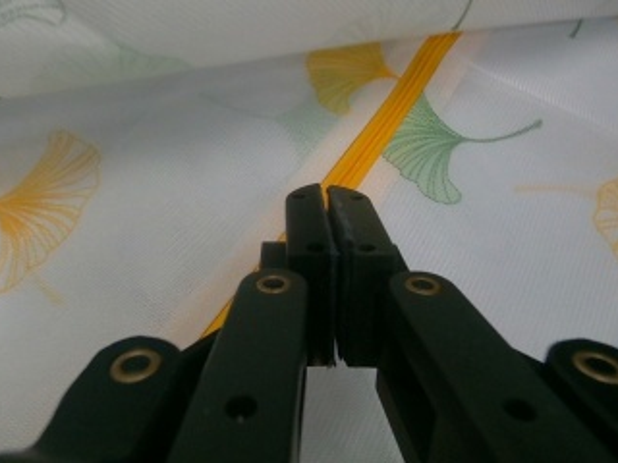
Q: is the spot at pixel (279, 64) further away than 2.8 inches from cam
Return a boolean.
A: true
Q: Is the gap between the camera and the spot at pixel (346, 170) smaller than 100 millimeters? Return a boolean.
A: false
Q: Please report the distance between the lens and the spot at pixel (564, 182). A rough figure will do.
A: 15 centimeters
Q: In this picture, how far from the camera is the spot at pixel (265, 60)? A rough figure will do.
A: 16 centimeters
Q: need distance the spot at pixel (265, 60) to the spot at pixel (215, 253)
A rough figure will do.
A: 8 centimeters
